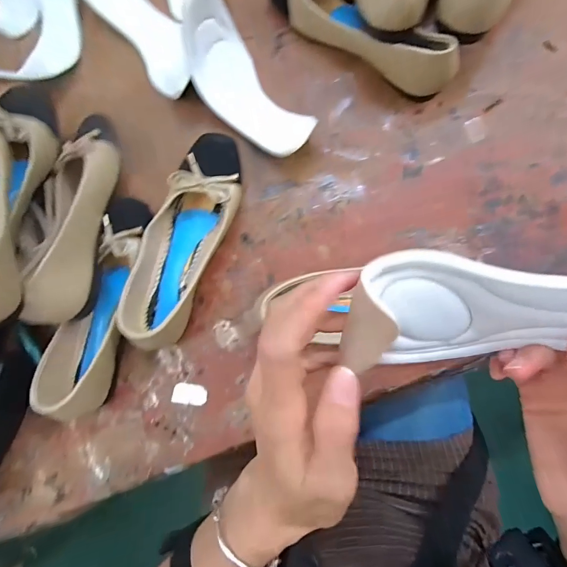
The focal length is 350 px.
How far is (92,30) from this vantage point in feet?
1.51

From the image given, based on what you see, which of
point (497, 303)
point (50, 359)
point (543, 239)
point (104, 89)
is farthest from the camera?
point (104, 89)

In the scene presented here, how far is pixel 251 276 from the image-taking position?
0.40 meters

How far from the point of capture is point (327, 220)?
0.39 metres

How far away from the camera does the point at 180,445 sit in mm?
397

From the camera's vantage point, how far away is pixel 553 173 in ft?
1.13

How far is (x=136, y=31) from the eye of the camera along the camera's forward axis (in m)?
0.45

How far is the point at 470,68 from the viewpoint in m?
0.37

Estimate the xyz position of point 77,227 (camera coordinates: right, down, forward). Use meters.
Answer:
(-0.209, -0.058, 0.364)

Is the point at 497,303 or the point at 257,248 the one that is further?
the point at 257,248

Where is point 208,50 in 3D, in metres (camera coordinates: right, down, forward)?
(-0.081, -0.258, 0.384)

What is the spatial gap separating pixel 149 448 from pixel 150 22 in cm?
51.9

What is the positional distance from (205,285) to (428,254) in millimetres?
289

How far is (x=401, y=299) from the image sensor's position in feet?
0.63

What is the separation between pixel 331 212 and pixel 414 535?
34.8 centimetres

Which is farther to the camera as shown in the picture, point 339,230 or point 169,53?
point 169,53

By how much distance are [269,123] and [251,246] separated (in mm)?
140

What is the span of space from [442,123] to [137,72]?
1.248ft

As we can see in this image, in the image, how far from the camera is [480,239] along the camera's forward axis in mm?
359

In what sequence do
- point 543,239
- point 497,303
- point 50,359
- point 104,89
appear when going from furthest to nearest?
point 104,89
point 50,359
point 543,239
point 497,303

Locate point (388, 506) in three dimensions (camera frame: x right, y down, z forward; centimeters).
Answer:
(11.8, 24.7, 38.5)

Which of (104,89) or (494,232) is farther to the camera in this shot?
(104,89)
